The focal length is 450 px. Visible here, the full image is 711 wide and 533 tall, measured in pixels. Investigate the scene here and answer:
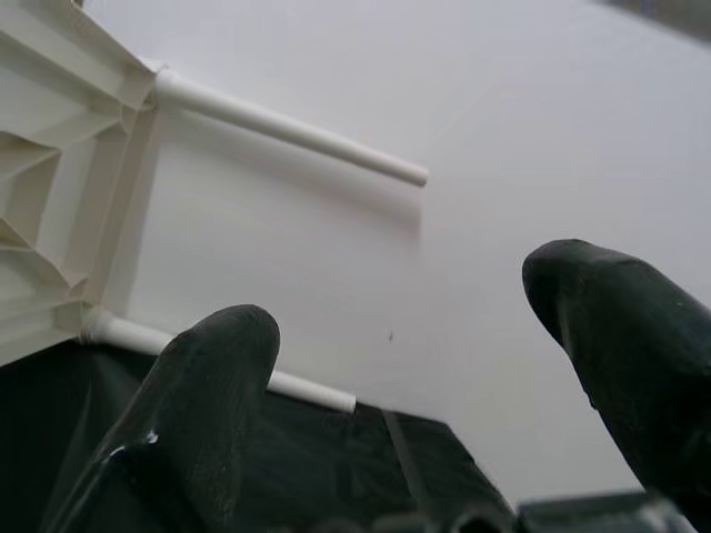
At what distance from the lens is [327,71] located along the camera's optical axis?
571 mm

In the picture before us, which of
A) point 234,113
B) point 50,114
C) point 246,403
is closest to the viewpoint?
point 246,403

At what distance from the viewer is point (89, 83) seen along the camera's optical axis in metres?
0.436

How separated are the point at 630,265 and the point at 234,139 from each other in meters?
0.554

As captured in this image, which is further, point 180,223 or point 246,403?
point 180,223

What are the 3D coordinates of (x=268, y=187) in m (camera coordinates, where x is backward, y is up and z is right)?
(-0.582, 0.096, -0.114)

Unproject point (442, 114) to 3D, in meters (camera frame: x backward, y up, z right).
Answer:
(-0.588, 0.192, 0.113)

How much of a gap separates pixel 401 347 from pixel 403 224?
0.171m

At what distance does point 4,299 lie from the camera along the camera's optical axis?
0.443m

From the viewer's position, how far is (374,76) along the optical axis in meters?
0.576

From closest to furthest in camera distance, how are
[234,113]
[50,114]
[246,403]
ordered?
1. [246,403]
2. [50,114]
3. [234,113]

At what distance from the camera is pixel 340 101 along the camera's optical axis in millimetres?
576

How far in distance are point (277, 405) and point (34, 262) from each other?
314mm

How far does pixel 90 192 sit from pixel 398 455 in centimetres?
46.8

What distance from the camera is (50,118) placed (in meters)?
0.405

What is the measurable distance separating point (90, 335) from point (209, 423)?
59.8 cm

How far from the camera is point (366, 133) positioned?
0.582 m

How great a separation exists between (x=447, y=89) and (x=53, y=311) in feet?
1.847

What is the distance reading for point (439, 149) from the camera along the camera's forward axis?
0.592 meters

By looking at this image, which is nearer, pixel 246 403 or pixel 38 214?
pixel 246 403

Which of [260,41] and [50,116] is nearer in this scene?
[50,116]

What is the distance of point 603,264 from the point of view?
0.079m

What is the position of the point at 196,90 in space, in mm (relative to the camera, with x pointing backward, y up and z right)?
(-536, 205, -192)
